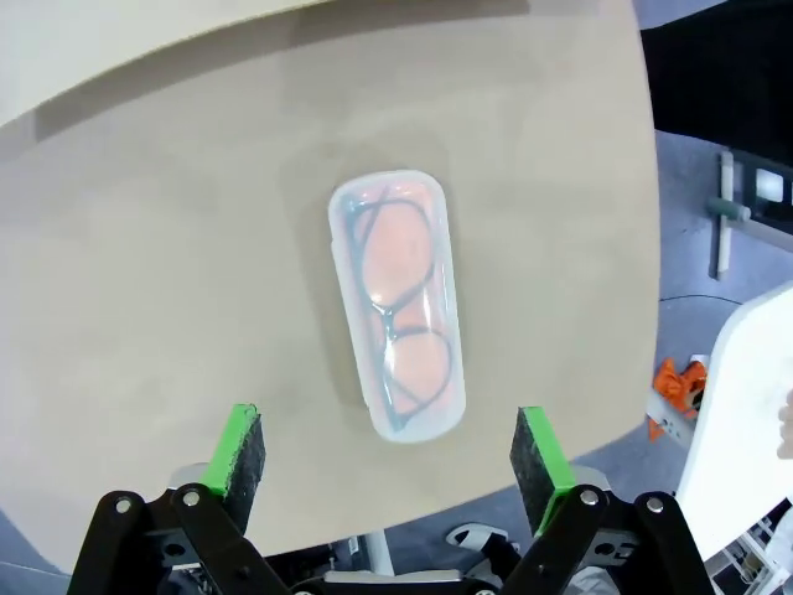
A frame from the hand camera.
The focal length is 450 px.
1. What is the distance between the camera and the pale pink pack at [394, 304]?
26.8 centimeters
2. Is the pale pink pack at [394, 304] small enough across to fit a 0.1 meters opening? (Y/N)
Y
